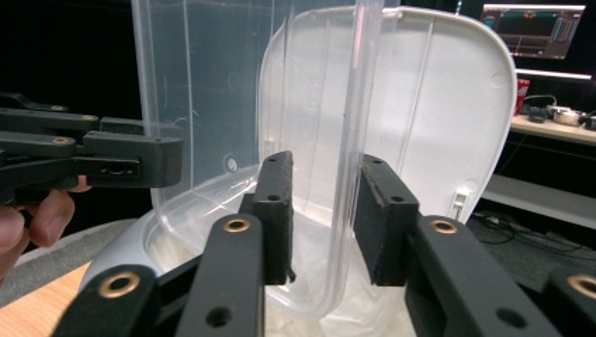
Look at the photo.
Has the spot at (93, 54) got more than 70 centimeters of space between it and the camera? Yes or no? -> Yes
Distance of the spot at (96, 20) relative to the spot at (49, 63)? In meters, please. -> Roughly 0.184 meters
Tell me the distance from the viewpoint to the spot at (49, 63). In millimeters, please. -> Roughly 852 millimeters
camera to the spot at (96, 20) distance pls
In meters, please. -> Roughly 0.904 meters
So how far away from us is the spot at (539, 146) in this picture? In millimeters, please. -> Roughly 1498 millimeters
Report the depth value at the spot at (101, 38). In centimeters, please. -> Roughly 93.0 centimeters
